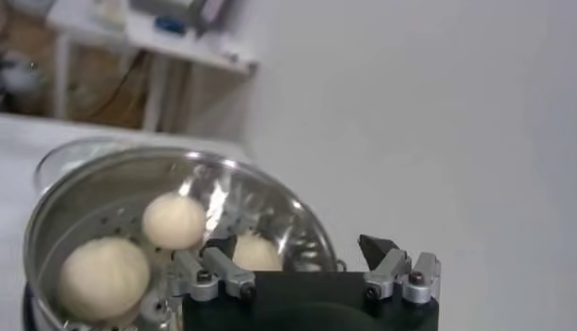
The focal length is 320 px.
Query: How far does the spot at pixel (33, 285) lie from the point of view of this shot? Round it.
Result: 22 centimetres
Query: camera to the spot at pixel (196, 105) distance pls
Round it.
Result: 144 centimetres
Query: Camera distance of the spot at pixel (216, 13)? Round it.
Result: 111 centimetres
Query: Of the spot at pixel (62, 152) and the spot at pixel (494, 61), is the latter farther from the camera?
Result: no
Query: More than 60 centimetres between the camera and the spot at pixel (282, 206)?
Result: no
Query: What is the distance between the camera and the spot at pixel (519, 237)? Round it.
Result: 36 centimetres
